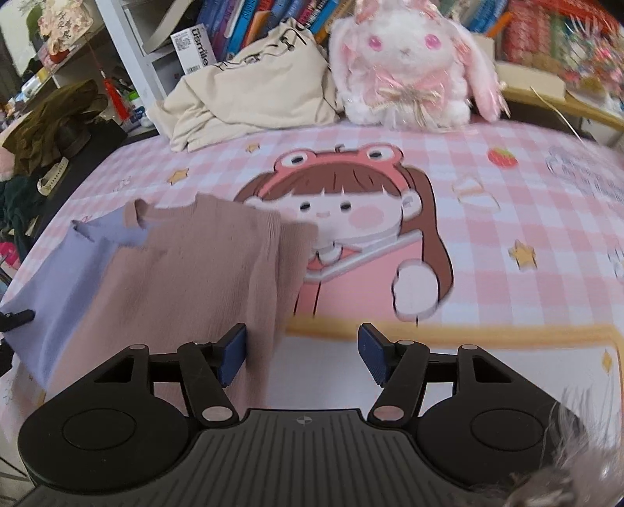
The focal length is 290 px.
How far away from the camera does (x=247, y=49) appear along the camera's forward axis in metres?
0.373

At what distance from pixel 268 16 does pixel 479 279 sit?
0.478 metres

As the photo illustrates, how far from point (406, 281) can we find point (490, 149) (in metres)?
0.210

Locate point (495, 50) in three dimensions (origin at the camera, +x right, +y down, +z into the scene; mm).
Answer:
(283, -309, 271)

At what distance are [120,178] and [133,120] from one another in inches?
12.43

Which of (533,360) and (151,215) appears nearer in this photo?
(533,360)

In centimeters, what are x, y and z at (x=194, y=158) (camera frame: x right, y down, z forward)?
(-15.5, -14.7, 38.1)

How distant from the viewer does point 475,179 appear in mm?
236

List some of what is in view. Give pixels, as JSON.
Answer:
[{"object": "dusty-pink knit garment", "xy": [195, 273]}]

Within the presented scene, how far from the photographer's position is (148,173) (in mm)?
397

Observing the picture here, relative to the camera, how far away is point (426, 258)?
197 mm

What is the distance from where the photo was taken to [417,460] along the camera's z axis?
1.63 inches

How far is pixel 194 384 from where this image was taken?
6.8cm

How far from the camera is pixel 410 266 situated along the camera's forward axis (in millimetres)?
196

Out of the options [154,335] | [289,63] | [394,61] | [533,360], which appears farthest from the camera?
[289,63]

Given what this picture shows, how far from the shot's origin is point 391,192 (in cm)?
24.7

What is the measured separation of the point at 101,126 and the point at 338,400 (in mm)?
751
